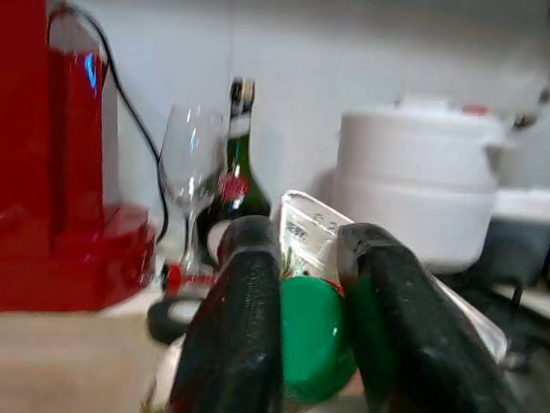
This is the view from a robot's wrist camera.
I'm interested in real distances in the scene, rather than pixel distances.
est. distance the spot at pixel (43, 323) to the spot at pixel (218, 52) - 412mm
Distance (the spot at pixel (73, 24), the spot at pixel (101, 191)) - 161mm
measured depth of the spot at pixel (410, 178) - 404mm
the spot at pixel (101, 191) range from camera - 404mm
